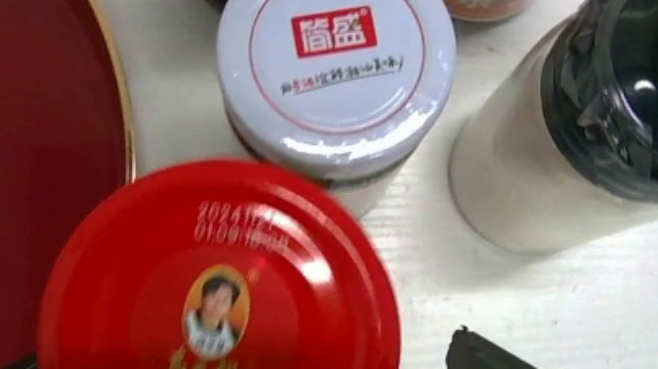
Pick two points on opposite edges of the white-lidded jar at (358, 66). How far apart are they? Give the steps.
Real size: about 6.2 cm
Endpoints: (222, 12), (447, 102)
Size in the image = sqrt((447 - 222)^2 + (102 - 12)^2) = 242 px
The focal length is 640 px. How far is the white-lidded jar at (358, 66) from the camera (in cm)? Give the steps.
Depth = focal length * real size / size in the image = 640 * 6.2 / 242 = 16.4 cm
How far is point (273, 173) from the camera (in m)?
0.114
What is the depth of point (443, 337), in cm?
24.9
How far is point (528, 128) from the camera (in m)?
0.178
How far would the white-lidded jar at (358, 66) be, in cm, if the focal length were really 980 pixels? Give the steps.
Depth = focal length * real size / size in the image = 980 * 6.2 / 242 = 25.1 cm
